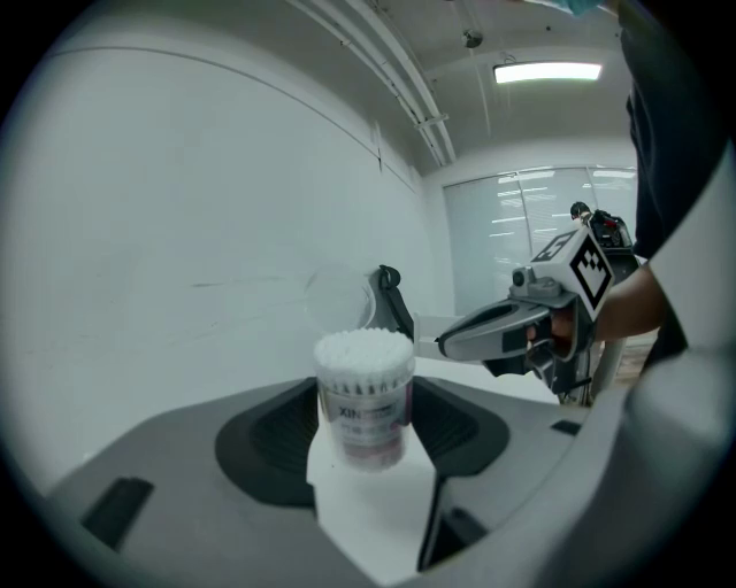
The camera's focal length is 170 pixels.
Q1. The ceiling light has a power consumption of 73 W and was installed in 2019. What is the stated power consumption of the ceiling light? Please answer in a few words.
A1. 73 W

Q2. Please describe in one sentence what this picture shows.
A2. A gripper holds an open, clear container full of white-tipped cotton swabs above a white surface, while a second hand-held gripper bearing a black-and-white marker cube is visible to the right in a white-walled room.

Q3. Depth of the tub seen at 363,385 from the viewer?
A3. 6.7 cm

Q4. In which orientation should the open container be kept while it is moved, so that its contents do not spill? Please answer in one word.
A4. Upright

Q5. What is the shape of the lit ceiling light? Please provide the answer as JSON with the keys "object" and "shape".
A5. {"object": "ceiling light", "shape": "rectangular"}

